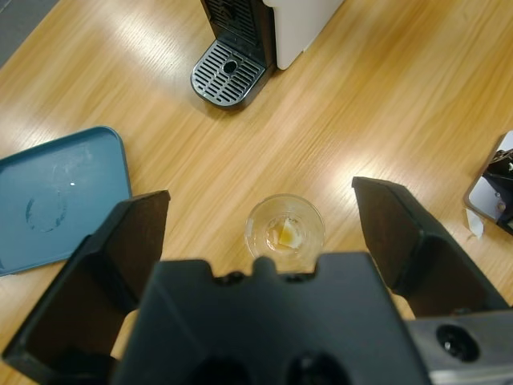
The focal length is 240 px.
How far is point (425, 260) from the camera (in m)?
0.079
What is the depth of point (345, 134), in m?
0.299
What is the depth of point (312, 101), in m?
0.310
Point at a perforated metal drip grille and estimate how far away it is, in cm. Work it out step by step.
Location: (223, 76)
Endpoints: (210, 100), (239, 53)
Size in the image = √((239 − 210)² + (100 − 53)²) = 55 px
Real size ≈ 7.2 cm
Distance = focal length × real size / size in the image = 240 × 7.2 / 55 = 31.4 cm
